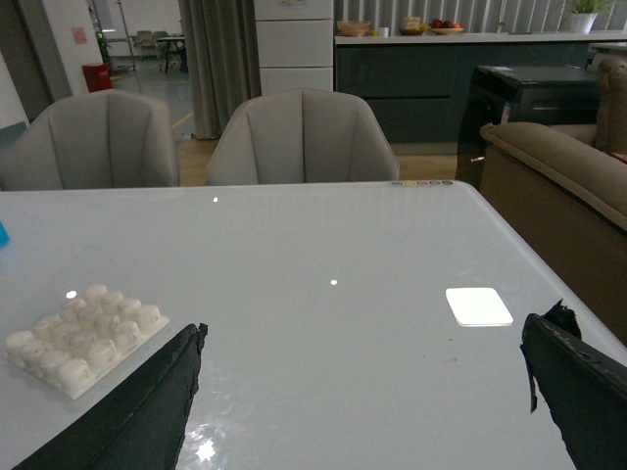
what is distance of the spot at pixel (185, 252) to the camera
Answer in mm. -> 650 millimetres
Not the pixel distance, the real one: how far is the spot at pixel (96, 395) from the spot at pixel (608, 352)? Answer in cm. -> 55.6 centimetres
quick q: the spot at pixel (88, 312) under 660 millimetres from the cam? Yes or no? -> Yes
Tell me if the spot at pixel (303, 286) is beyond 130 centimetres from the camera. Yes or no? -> No
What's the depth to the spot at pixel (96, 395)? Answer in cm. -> 38.9 centimetres
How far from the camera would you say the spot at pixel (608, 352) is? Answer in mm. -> 438 millimetres
